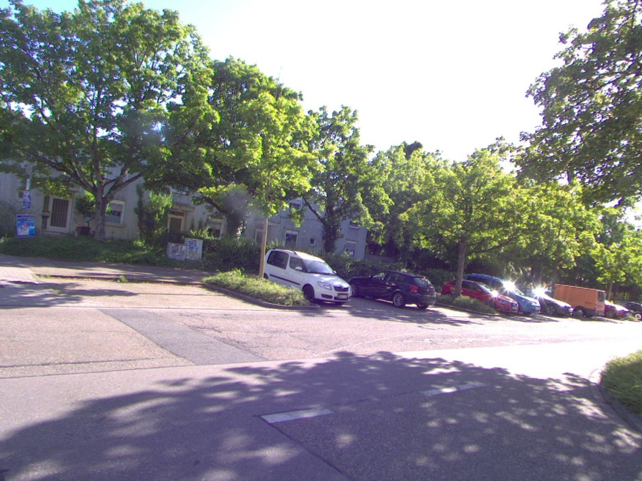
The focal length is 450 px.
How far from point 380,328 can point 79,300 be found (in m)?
6.96

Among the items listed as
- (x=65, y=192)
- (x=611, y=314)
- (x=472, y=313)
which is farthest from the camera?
(x=611, y=314)

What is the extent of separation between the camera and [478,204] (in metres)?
20.4

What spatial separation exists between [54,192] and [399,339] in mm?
19961

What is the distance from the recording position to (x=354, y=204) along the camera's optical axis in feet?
84.4

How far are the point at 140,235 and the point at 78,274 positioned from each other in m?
16.5

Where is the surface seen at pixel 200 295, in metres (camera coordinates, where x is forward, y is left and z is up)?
(13.38, 3.54, -1.59)

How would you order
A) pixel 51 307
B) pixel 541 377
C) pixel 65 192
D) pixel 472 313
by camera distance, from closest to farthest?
1. pixel 541 377
2. pixel 51 307
3. pixel 472 313
4. pixel 65 192

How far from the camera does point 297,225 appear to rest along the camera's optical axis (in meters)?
33.0

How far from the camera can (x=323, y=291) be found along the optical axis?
48.0 ft

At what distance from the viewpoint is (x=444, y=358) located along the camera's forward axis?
317 inches

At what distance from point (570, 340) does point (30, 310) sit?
47.7ft

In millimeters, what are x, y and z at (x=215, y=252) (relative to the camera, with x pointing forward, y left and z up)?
(23440, 5409, -610)

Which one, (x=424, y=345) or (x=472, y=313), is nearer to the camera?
(x=424, y=345)

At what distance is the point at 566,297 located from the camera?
30.1 m

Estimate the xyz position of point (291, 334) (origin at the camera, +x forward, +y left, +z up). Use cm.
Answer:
(876, 58, -178)

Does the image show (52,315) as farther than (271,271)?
No

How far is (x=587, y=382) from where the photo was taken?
766cm

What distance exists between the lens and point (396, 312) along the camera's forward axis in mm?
16346

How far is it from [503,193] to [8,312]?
61.4 ft

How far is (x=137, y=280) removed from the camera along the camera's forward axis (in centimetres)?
1447

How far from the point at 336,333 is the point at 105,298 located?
18.3 ft

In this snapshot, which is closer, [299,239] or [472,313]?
[472,313]
